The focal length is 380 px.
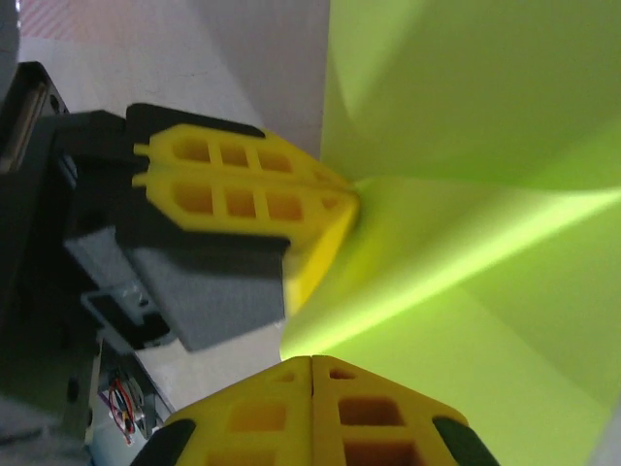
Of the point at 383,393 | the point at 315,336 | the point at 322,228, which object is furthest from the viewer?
the point at 315,336

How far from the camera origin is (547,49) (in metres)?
0.080

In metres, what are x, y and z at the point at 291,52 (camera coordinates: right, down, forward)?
(-0.005, -0.064, 0.135)

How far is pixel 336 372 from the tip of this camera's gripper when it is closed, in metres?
0.013

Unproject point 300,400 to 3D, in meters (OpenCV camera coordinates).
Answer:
(-0.001, 0.030, 0.070)

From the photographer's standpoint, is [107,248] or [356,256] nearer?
[107,248]

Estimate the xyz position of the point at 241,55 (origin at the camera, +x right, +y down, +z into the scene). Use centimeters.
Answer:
(-2.7, -7.3, 15.6)

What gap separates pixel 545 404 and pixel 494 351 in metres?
0.016

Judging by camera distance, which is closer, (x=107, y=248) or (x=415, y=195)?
(x=107, y=248)

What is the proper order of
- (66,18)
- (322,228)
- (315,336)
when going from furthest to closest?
(66,18)
(315,336)
(322,228)

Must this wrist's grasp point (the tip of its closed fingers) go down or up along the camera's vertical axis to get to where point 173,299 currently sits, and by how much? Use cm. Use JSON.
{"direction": "up", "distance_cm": 1.9}

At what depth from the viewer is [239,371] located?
215 millimetres

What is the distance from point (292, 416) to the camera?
6.5 centimetres

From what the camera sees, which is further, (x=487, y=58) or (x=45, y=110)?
(x=45, y=110)

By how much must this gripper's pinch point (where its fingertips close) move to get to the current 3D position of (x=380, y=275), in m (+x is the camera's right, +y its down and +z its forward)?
(0.020, -0.023, 0.018)

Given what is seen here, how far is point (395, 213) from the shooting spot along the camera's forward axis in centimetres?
11.1

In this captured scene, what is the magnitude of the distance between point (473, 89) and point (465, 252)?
40 mm

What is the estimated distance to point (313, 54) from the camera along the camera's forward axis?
12.7 cm

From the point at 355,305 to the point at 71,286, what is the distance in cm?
7.7

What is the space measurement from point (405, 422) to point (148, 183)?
75 mm

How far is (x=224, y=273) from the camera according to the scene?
0.300 feet

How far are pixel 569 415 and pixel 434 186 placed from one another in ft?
0.211

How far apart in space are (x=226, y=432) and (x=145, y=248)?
40mm

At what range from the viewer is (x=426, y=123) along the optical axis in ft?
0.339

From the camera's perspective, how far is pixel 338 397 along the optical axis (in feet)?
0.232

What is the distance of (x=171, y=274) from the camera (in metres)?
0.087

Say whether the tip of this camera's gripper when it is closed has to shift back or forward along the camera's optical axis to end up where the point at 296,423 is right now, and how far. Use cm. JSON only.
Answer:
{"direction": "back", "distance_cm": 3.0}
